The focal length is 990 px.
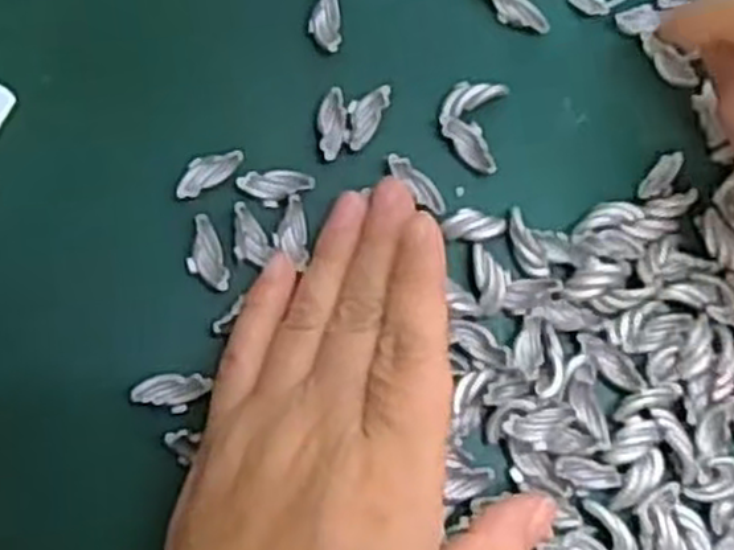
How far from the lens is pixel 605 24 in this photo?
13.72 inches

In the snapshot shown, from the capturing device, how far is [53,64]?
0.32 metres

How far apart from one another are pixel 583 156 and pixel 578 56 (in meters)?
0.04

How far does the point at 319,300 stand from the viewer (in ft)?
0.99

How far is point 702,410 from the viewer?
1.090ft

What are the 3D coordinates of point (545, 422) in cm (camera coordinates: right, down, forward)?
(5.3, 4.3, 32.0)

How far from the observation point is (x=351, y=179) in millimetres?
329

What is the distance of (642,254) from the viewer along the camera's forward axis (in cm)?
33.3

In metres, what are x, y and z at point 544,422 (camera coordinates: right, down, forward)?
(0.053, 0.043, 0.320)

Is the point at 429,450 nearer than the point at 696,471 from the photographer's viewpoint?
Yes

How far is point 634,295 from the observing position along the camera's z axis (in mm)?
332

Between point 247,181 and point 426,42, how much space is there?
0.08 metres

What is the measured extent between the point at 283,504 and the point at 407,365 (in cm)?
4.9

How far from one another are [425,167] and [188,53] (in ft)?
0.29

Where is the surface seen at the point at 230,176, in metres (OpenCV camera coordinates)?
(-0.045, -0.032, 0.320)

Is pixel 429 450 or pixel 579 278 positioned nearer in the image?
pixel 429 450

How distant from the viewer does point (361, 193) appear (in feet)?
1.05

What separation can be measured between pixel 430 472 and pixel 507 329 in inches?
2.93

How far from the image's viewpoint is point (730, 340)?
33.4cm

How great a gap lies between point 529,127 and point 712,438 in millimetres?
112
